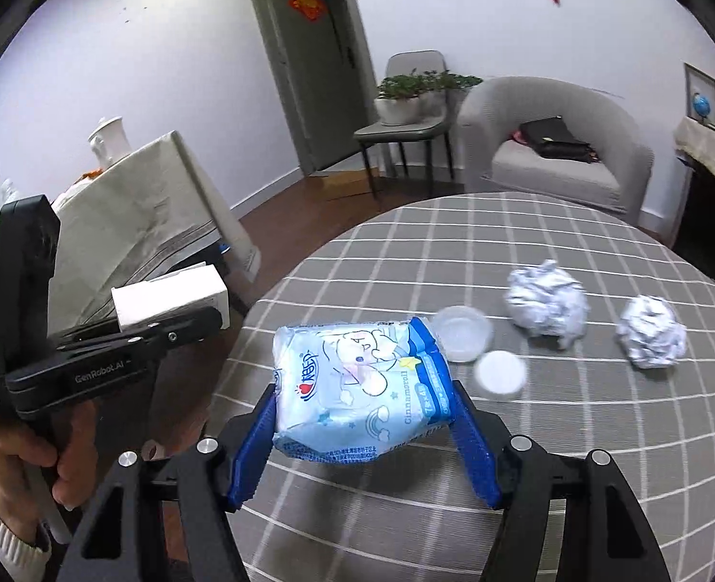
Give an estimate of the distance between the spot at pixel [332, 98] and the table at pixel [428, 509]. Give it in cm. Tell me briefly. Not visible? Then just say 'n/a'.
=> Somewhere around 279.8 cm.
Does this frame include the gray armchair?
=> yes
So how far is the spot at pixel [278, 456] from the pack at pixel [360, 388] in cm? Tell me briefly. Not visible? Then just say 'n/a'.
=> Straight line: 9.1 cm.
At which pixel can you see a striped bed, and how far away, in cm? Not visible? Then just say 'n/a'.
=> n/a
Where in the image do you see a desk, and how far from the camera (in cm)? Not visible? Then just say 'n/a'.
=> [531, 234], 25.5 cm
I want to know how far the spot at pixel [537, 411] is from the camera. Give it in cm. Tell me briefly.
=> 13.3 cm.
